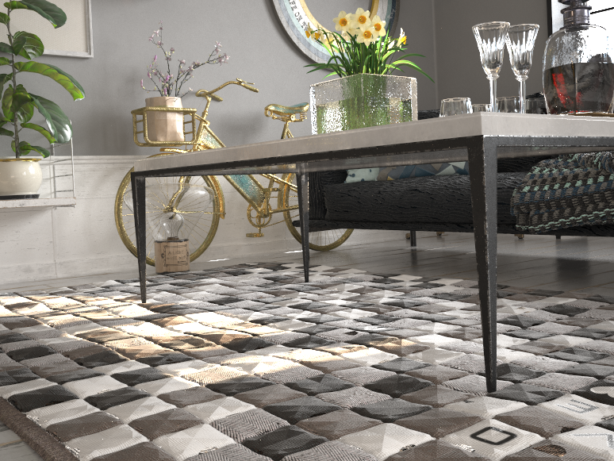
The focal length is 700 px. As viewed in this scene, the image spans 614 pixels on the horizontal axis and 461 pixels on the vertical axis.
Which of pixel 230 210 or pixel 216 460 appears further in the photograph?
pixel 230 210

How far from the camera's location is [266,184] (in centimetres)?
420

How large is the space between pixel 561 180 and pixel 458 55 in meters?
2.65

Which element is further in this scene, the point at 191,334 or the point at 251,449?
the point at 191,334

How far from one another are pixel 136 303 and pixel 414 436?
1527 mm

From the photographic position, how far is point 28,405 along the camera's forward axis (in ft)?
4.15

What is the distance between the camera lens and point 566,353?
1512 mm

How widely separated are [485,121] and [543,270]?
192 centimetres

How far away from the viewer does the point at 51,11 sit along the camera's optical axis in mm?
3072

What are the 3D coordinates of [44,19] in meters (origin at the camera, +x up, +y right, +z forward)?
(1.03, -1.28, 3.35)

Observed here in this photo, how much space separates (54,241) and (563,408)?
2.84 metres

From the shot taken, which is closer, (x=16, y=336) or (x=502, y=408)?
(x=502, y=408)

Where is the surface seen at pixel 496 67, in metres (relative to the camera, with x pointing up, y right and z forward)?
(0.36, 0.42, 1.55)

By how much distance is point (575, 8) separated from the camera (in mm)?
1636

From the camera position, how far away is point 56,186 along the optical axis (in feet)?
11.3

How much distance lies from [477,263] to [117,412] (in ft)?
2.19

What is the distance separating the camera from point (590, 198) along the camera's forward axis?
7.69 ft

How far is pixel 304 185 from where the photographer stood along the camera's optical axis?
2.75m

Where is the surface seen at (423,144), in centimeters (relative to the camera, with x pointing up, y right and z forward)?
(16, 21, 130)

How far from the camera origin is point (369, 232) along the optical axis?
4709mm

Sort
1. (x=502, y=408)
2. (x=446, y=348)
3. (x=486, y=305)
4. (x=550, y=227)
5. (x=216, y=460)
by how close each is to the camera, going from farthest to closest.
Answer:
(x=550, y=227) > (x=446, y=348) > (x=486, y=305) > (x=502, y=408) > (x=216, y=460)

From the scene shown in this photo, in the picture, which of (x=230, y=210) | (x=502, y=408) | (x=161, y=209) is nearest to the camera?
(x=502, y=408)

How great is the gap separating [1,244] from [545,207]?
242 cm
